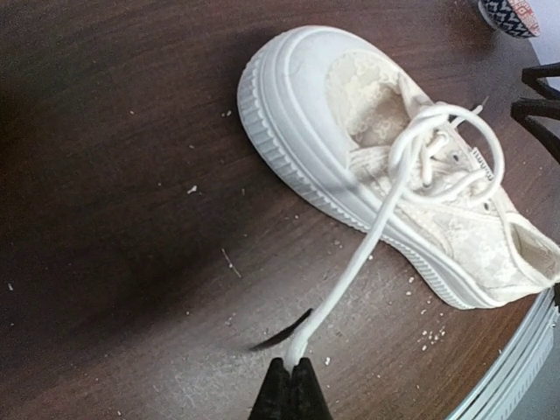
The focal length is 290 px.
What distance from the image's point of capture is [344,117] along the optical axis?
134 millimetres

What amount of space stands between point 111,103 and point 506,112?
15.11 inches

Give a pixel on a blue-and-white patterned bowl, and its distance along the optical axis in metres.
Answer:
(509, 17), 0.231 metres

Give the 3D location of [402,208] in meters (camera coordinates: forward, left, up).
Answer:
(0.135, -0.055, 0.005)

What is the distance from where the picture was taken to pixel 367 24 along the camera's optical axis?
0.197m

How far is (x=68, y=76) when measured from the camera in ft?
0.408

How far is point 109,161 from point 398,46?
231mm

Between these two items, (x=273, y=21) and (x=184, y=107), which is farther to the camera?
(x=273, y=21)

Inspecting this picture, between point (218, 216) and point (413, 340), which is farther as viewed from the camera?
point (413, 340)

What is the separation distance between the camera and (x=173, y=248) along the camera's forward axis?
5.69 inches

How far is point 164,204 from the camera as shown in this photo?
144 millimetres

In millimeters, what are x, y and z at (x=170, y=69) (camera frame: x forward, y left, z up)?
(146, 68, 86)

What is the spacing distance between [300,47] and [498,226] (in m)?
0.144

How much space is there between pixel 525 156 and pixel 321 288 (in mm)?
317

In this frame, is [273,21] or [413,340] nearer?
[273,21]

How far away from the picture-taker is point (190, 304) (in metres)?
0.146

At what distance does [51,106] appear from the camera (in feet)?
0.397

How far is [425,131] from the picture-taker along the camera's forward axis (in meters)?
0.133
